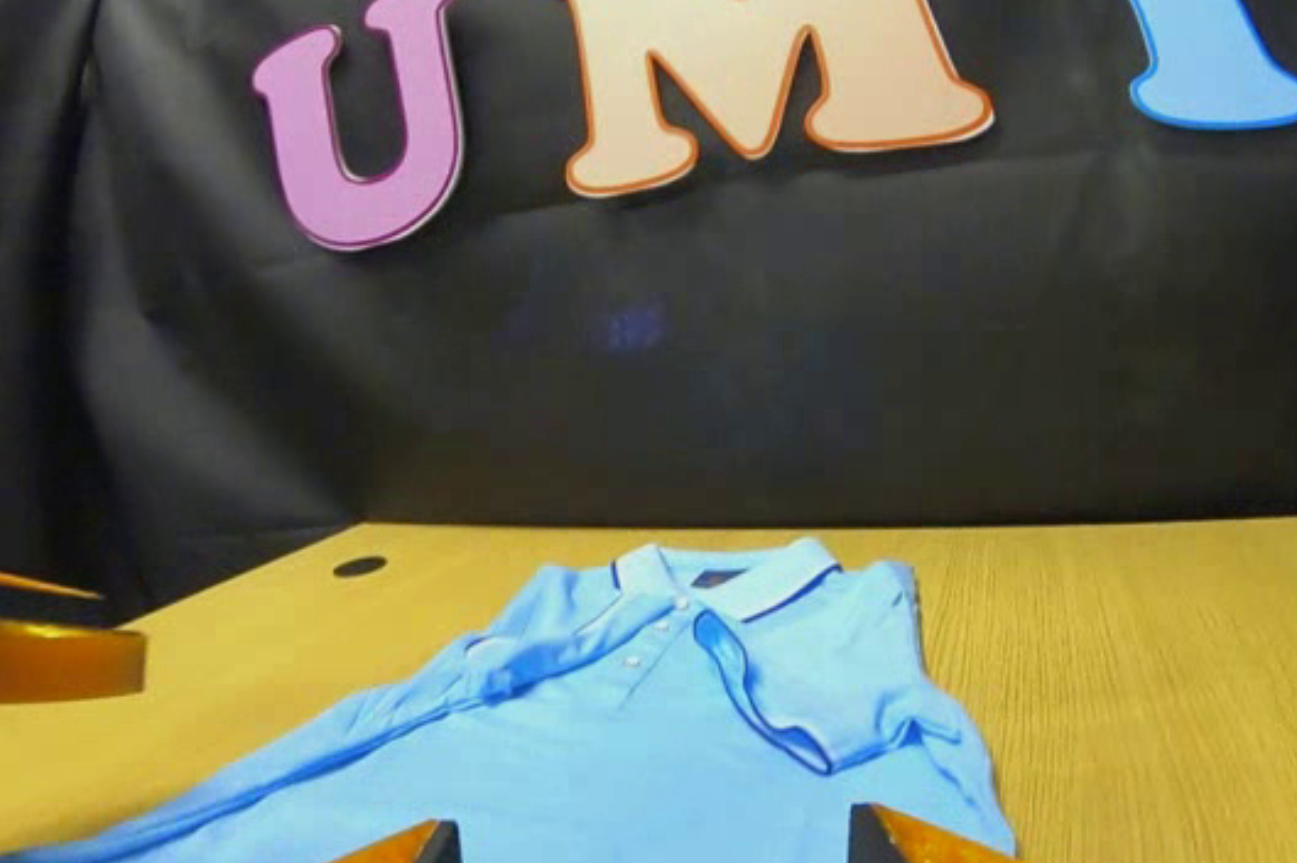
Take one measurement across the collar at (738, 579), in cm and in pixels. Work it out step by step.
True size ≈ 14.9 cm
Endpoints: (619, 585), (823, 576)
Size in the image = sqrt((823 - 619)^2 + (585 - 576)^2) = 204 px
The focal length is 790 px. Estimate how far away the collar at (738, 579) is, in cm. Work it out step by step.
Distance from the camera = focal length * true size / size in the image = 790 * 14.9 / 204 = 57.7 cm
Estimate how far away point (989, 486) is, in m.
0.62
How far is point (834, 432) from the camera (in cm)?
65.4
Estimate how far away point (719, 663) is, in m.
0.42
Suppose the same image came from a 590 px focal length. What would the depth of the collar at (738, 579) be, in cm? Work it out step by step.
Distance from the camera = focal length * true size / size in the image = 590 * 14.9 / 204 = 43.1 cm
